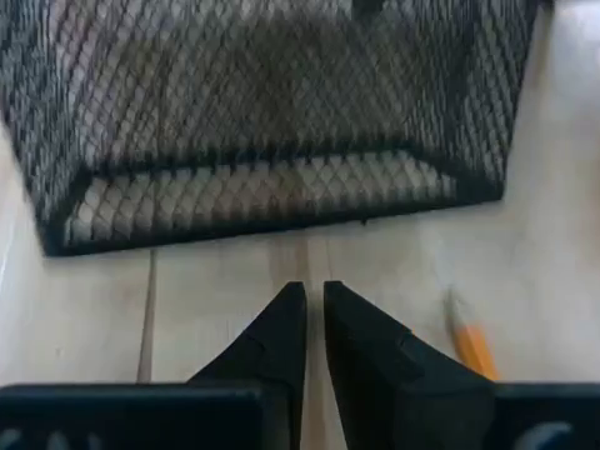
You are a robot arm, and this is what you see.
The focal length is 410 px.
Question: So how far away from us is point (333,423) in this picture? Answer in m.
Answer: Around 0.101 m.

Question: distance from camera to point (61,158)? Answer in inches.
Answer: Around 4.5 in.

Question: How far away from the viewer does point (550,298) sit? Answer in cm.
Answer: About 12.5 cm.

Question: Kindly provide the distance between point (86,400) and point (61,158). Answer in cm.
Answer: It's about 10.1 cm.

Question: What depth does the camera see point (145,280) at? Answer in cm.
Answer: 10.9 cm.

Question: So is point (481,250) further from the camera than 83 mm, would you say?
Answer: Yep.

